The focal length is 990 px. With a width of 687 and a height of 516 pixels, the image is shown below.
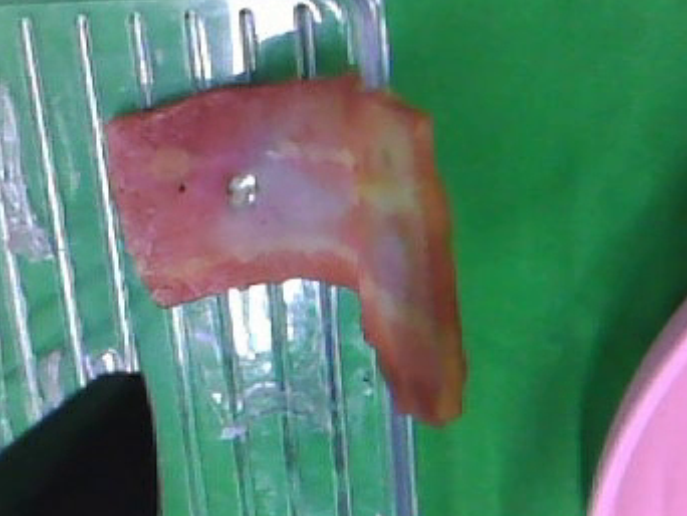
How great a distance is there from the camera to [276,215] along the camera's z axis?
0.21m

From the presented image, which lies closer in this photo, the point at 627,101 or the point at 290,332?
the point at 627,101

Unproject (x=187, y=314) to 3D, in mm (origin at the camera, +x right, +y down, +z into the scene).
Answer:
(-34, 12, 221)

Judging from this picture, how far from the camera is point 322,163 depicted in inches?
7.93

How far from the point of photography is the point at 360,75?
199mm

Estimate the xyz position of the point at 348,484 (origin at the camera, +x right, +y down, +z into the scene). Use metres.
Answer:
(0.001, 0.052, 0.232)

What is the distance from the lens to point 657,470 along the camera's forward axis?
212 millimetres

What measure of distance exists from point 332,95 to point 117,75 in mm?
45

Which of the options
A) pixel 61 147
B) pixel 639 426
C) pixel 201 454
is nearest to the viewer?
pixel 639 426

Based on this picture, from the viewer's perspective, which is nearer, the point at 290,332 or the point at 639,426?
the point at 639,426

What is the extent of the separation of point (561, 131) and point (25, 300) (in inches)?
4.74

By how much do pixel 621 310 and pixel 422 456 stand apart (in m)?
0.06

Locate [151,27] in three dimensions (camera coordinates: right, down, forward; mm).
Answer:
(-39, -47, 201)

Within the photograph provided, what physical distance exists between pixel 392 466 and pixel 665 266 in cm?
7.6

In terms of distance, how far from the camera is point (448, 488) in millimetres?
232

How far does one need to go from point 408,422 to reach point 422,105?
72 mm

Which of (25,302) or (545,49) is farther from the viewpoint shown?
(25,302)

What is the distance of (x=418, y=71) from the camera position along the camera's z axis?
20.0 centimetres

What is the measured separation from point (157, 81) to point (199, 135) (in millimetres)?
15

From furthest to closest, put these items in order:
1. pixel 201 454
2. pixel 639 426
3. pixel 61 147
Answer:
pixel 201 454, pixel 61 147, pixel 639 426

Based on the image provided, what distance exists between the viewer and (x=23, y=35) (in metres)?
0.20

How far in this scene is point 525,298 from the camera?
215mm

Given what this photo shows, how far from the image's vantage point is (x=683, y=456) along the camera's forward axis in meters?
0.21
